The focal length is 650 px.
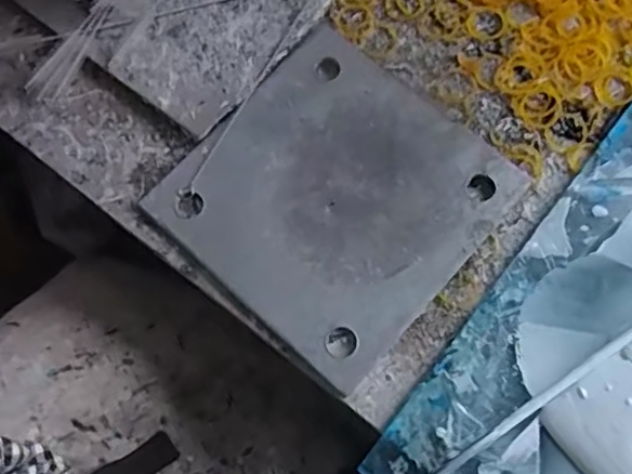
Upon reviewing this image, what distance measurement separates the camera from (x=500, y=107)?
1.526 ft

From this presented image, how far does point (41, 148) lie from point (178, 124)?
0.338 ft

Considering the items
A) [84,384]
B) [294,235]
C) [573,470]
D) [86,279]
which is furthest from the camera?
[86,279]

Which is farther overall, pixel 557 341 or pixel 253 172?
pixel 253 172

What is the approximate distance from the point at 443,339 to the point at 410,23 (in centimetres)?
23.9

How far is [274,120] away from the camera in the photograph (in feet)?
1.512

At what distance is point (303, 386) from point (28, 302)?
0.236 metres

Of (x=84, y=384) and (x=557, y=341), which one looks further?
(x=84, y=384)

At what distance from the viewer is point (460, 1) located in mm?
495

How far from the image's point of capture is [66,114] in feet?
1.570

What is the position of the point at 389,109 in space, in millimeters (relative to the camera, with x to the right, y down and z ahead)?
(52, -90, 461)

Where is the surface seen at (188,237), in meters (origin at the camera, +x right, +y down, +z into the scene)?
(-0.086, 0.000, 0.442)

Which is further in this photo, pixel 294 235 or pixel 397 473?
pixel 294 235

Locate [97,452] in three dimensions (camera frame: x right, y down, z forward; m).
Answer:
(-0.161, 0.159, 0.480)

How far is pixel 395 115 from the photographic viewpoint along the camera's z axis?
0.459 m

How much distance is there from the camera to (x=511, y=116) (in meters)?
0.462

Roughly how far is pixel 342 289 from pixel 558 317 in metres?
0.138

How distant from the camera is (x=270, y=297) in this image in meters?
0.425

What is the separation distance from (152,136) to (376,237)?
0.179 meters

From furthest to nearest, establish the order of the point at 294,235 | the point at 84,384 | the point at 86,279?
the point at 86,279 > the point at 84,384 > the point at 294,235

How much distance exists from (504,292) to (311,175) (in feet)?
0.492

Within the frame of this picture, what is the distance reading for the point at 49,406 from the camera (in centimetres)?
46.9

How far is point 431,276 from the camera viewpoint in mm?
423
